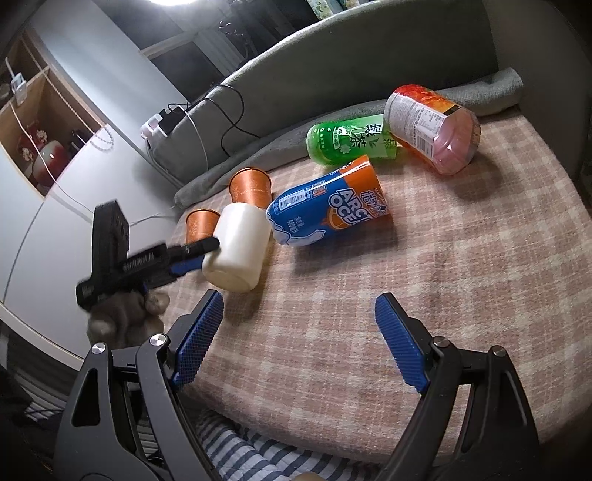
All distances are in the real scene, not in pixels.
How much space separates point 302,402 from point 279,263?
0.166 meters

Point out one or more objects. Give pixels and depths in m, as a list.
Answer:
- pink bottle (431, 128): 0.169 m
- blue bottle (329, 215): 0.218 m
- green bottle (348, 143): 0.267 m

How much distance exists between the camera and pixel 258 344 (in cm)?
22.4

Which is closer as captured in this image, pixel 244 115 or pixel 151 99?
pixel 244 115

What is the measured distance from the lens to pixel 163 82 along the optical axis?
1.978 feet

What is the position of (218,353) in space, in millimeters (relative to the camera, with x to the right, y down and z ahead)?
(-100, 150, 246)

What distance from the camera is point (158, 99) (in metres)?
0.592

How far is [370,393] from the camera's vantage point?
0.138 meters

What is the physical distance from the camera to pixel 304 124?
1.199 ft

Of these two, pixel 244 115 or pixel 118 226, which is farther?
pixel 244 115

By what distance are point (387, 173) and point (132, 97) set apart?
2.638ft

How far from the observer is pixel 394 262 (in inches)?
7.71

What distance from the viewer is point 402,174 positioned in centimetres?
25.1

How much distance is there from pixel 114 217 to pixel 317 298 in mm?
237

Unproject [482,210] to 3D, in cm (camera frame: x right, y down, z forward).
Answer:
(17.7, -2.2, 16.4)

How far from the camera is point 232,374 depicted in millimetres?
217

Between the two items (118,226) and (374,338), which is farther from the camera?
(118,226)

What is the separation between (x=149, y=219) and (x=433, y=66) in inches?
30.38
